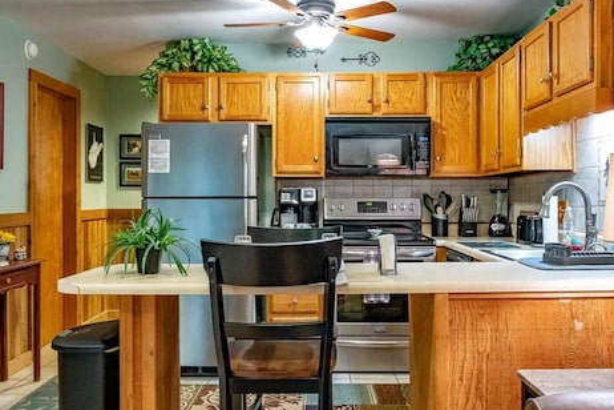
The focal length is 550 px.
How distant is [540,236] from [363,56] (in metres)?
1.96

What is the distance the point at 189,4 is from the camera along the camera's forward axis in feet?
11.6

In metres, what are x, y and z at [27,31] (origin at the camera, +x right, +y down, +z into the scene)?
(-2.02, -1.25, 4.01)

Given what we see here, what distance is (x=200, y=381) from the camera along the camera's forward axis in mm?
3681

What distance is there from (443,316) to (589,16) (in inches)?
59.6

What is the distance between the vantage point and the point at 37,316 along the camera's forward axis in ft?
11.8

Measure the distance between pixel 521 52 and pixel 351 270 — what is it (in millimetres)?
1978

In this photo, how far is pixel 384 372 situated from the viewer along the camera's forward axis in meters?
3.75

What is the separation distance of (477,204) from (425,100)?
38.6 inches

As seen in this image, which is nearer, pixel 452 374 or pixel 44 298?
pixel 452 374

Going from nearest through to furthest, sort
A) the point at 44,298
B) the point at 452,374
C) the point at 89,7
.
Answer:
the point at 452,374 < the point at 89,7 < the point at 44,298

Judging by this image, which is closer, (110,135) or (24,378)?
(24,378)

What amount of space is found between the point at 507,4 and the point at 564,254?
2.04 metres

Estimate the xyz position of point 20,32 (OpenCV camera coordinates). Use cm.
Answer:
(-203, -122, 393)

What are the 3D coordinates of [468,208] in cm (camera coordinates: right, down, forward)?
(130, 3, 447)

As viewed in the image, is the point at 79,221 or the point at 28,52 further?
the point at 79,221

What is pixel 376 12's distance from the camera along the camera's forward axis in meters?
2.97

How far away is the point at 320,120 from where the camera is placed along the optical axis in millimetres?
4172

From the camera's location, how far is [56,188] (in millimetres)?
4665

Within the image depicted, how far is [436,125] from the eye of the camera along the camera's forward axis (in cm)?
419

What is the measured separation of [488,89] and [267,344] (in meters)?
2.72

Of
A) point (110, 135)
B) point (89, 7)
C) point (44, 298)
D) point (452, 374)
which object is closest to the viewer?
point (452, 374)

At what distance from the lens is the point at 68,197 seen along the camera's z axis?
477 cm
